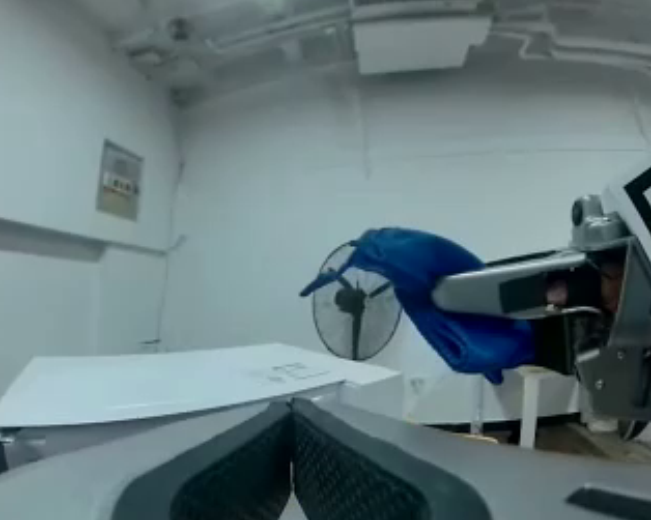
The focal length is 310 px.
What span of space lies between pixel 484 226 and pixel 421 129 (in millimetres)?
923

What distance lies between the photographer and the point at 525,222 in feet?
7.407

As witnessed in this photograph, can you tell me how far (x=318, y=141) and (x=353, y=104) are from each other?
18.15 inches

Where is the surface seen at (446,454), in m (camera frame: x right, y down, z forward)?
(0.032, 0.050, 0.074)

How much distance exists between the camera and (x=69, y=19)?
141.5 centimetres

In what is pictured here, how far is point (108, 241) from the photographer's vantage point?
2.022 metres

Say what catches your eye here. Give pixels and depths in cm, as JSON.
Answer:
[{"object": "cloth", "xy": [417, 289], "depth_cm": 22.9}]

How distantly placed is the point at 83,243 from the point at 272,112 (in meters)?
1.965

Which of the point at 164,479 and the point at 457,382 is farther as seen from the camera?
the point at 457,382

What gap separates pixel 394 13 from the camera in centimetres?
182.8

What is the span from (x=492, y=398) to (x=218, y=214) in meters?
2.687

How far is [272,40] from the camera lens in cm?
229.4

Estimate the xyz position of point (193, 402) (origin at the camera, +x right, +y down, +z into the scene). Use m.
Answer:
(-0.118, 0.134, 0.260)

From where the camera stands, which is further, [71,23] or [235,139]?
[235,139]

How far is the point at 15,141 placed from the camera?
4.017ft

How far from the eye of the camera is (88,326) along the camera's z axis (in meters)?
1.861

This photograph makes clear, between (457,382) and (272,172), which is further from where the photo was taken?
(272,172)

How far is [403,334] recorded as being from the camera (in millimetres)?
2322
